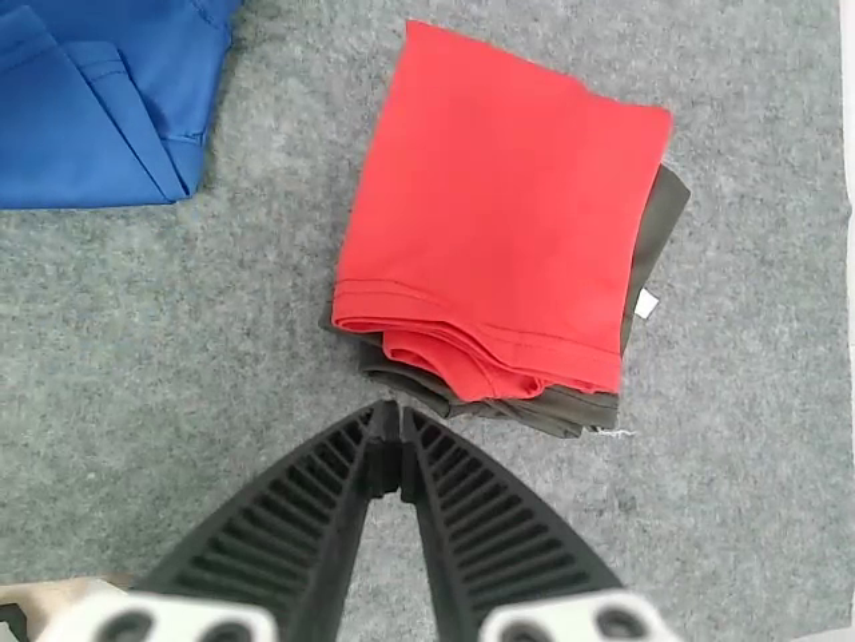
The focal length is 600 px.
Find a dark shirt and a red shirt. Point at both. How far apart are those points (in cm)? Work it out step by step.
Dark shirt: pixel (655, 254), depth: about 33.6 cm
Red shirt: pixel (501, 214), depth: about 28.8 cm
Difference across the image: about 9.1 cm
Depth difference = 33.6 - 28.8 = 4.8 cm
Total distance = sqrt(difference across the image^2 + depth difference^2) = sqrt(9.1^2 + 4.8^2) = 10.3 cm
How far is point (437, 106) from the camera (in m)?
0.292
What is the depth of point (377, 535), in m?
0.302
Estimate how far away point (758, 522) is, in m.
0.399
